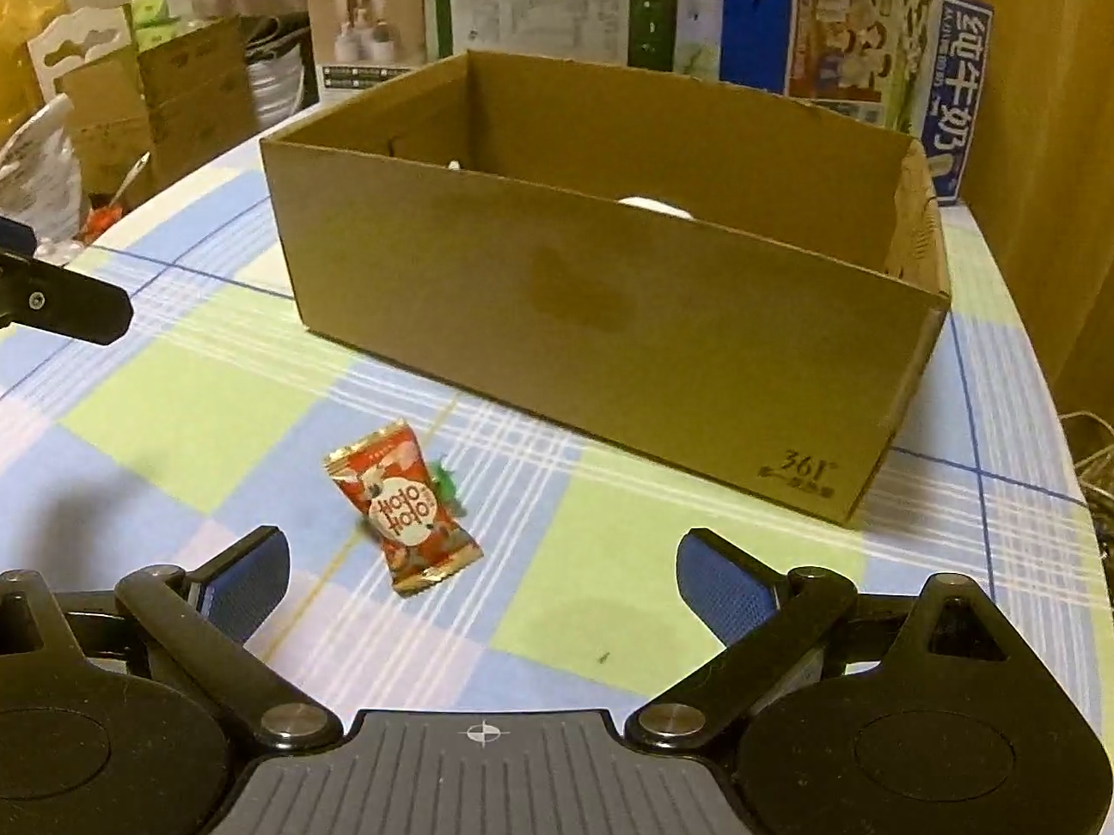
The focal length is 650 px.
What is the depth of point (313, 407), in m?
0.348
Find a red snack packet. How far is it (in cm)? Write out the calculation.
Position in the image: (405, 519)
Edges: (364, 437), (445, 578)
Size in the image = √((445 − 364)² + (578 − 437)²) = 163 px
True size ≈ 6.9 cm
Distance from the camera = focal length × true size / size in the image = 650 × 6.9 / 163 = 27.5 cm
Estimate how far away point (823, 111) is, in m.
0.340
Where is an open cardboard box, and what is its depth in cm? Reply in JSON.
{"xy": [596, 294], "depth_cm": 26.4}
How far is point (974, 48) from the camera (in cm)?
41.7
